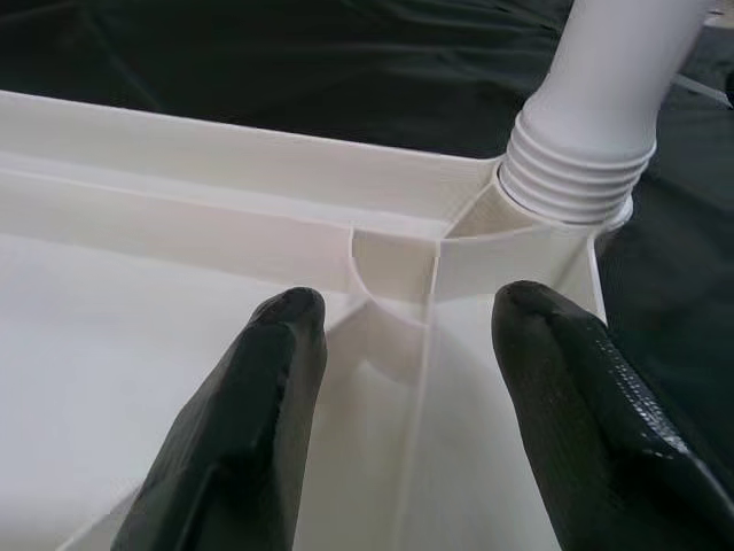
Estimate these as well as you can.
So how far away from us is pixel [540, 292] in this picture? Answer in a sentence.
In camera coordinates, pixel [540, 292] has a depth of 3.5 in.
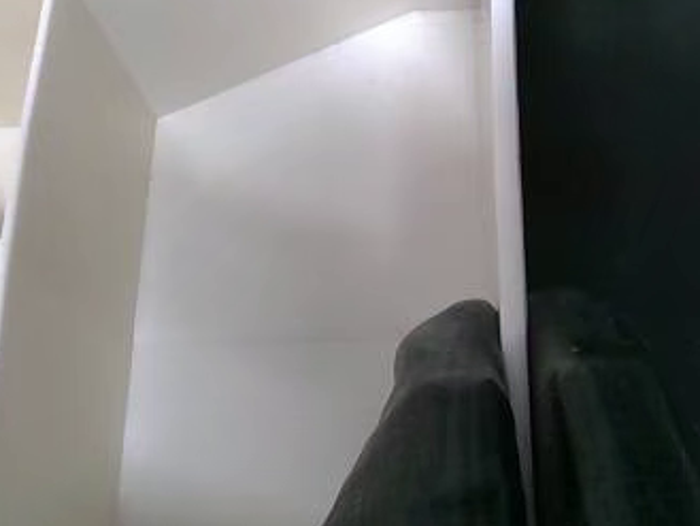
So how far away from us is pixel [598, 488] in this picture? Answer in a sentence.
In camera coordinates, pixel [598, 488] has a depth of 2.4 in.
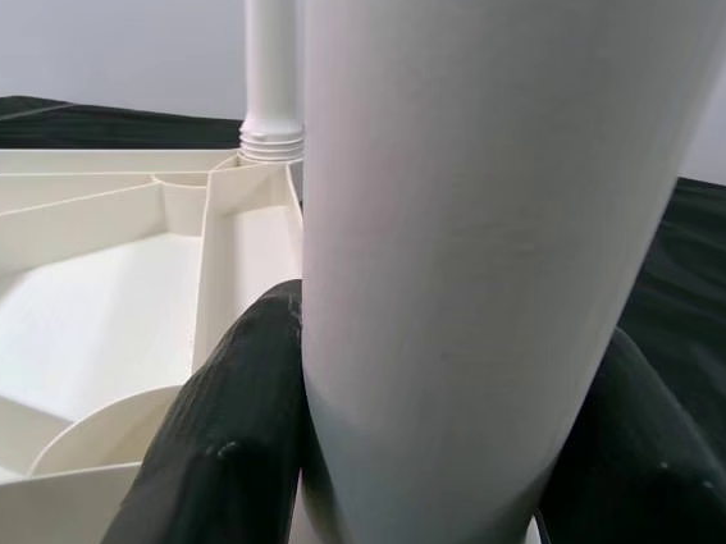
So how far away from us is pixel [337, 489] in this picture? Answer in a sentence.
In camera coordinates, pixel [337, 489] has a depth of 2.5 in.
